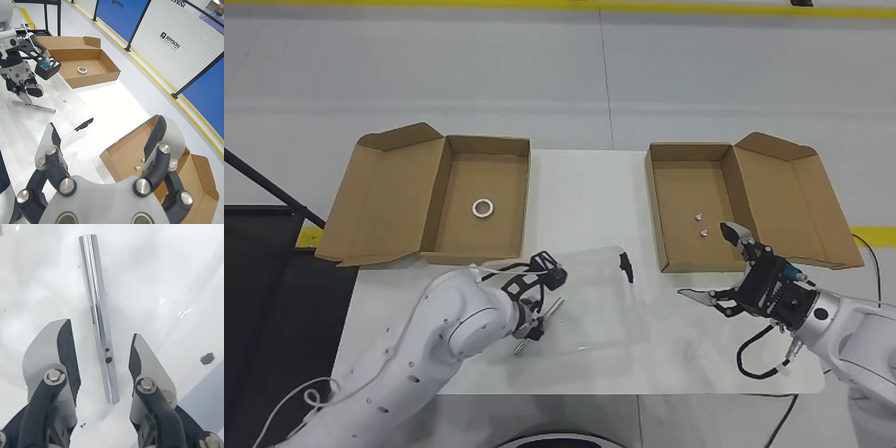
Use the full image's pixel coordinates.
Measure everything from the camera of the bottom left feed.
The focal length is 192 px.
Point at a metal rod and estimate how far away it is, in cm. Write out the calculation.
Pixel: (98, 313)
Opposite edges: (86, 235), (113, 404)
Apparent size = √((113 − 86)² + (404 − 235)²) = 171 px
Physical size ≈ 16.7 cm
Distance from the camera = focal length × physical size ÷ apparent size = 192 × 16.7 ÷ 171 = 18.8 cm
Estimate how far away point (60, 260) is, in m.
0.159
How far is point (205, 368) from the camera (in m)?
0.213
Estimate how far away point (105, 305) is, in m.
0.176
